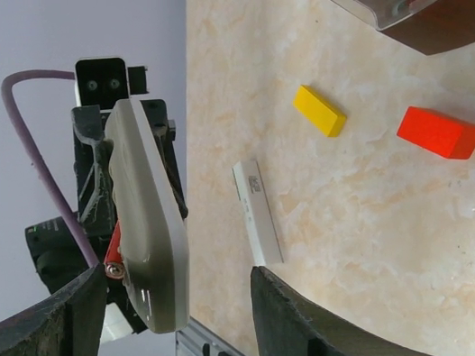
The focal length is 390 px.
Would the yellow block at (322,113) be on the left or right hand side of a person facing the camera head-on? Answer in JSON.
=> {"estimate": "left"}
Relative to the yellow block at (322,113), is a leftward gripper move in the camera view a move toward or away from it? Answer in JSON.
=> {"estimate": "away from"}
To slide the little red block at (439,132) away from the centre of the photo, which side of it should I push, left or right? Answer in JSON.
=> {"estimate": "left"}
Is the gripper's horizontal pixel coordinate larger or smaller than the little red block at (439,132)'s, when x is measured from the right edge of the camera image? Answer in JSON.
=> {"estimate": "larger"}
